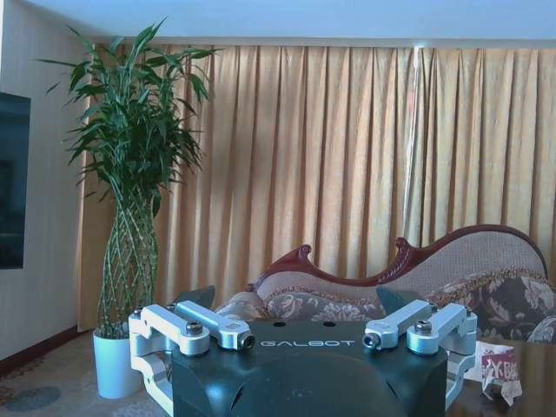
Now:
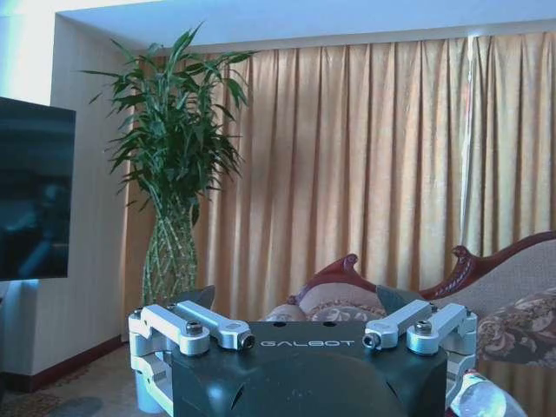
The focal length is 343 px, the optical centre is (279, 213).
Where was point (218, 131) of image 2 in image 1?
[180, 125]
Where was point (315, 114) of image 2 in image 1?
[275, 111]
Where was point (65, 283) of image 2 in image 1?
[20, 274]
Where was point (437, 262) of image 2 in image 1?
[382, 252]
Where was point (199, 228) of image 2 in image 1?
[160, 220]
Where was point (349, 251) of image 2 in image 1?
[304, 242]
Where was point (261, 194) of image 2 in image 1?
[221, 186]
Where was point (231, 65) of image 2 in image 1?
[193, 61]
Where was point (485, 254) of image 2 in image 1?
[423, 245]
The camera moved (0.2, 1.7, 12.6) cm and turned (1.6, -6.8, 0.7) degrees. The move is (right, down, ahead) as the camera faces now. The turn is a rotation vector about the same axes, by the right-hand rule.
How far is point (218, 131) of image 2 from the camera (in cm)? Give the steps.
Same point in image 1: (180, 125)
Lens distortion: small
Corrected for the turn = (180, 125) rotated by (-1.6, 6.8, -0.7) degrees = (222, 138)
Parallax in y = 138 - 131 = 7 px, too small to triangulate
Depth ≈ 257.7 cm
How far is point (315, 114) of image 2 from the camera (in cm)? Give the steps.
Same point in image 1: (275, 111)
Lens distortion: small
Corrected for the turn = (275, 111) rotated by (-1.6, 6.8, -0.7) degrees = (315, 121)
Parallax in y = 121 - 114 = 7 px, too small to triangulate
Depth ≈ 248.5 cm
